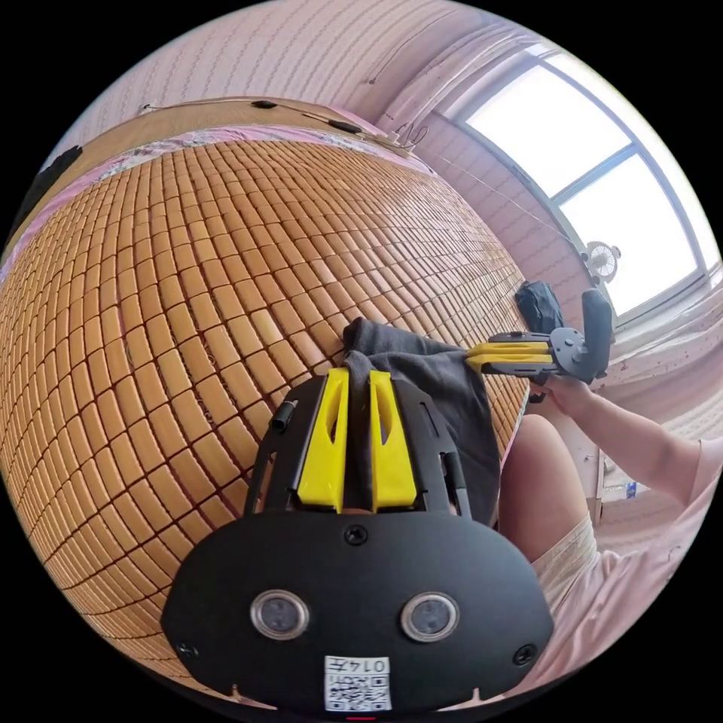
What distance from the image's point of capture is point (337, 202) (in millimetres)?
315

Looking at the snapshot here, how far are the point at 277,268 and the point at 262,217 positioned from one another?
4.13 inches

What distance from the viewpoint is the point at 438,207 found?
565 mm

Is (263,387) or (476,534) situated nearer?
(476,534)

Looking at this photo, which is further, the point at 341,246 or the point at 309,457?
the point at 341,246

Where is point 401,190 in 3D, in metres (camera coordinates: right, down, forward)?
(0.108, -0.523, 0.484)

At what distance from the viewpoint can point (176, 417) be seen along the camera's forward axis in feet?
0.41

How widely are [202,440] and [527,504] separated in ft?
1.69

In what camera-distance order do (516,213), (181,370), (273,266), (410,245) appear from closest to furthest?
(181,370) < (273,266) < (410,245) < (516,213)

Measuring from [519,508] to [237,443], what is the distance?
0.49 meters

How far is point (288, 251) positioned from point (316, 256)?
0.122 ft

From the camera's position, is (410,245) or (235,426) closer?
(235,426)

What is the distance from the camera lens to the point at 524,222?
103.6 centimetres

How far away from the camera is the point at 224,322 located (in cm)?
16.8

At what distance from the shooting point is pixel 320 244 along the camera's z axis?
10.14 inches

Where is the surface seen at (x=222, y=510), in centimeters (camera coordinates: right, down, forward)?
(-10.9, 10.8, 11.9)

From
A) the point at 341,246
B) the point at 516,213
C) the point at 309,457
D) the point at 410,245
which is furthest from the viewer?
the point at 516,213

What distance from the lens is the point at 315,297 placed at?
224 mm

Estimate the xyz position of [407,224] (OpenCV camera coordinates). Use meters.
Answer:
(0.093, -0.320, 0.402)

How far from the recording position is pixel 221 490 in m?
0.12

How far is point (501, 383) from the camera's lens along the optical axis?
14.38 inches

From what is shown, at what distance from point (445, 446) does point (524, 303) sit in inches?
29.16

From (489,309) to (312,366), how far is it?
1.484ft
